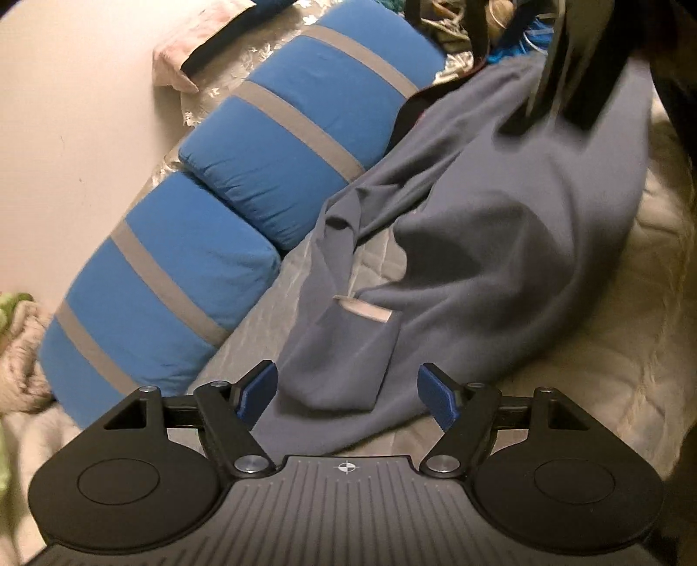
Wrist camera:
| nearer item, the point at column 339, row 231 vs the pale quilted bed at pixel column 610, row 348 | the pale quilted bed at pixel column 610, row 348 |
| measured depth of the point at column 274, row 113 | 52.7 cm |
